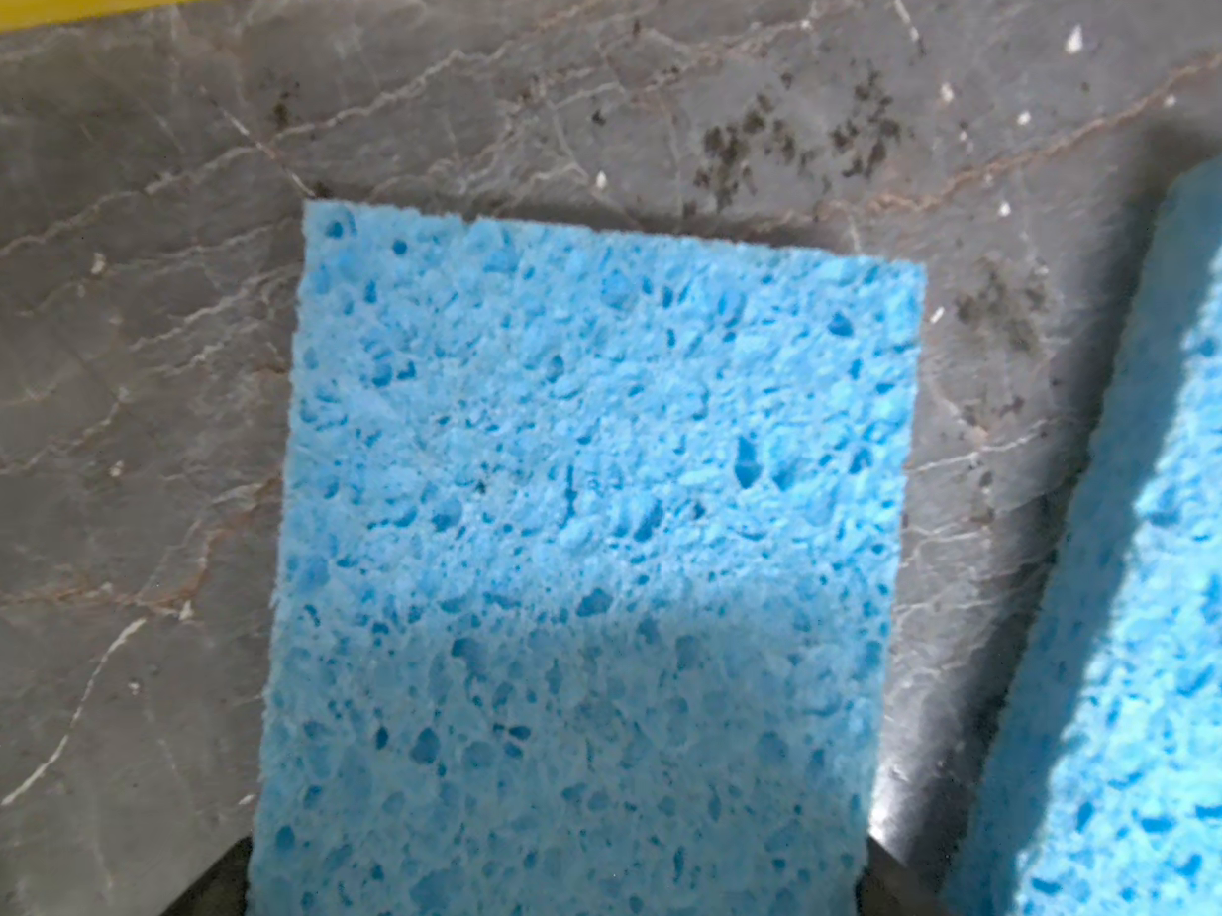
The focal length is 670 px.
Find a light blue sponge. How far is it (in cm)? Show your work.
Position in the image: (601, 424)
Opposite edges: (273, 662), (878, 713)
Size in the image = √((878 - 273)² + (713 - 662)²) = 607 px
Physical size ≈ 7.2 cm
Depth = focal length · physical size / size in the image = 670 · 7.2 / 607 = 7.9 cm
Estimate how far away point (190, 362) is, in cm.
9.6
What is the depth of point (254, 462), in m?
0.097
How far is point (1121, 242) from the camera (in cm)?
9.7
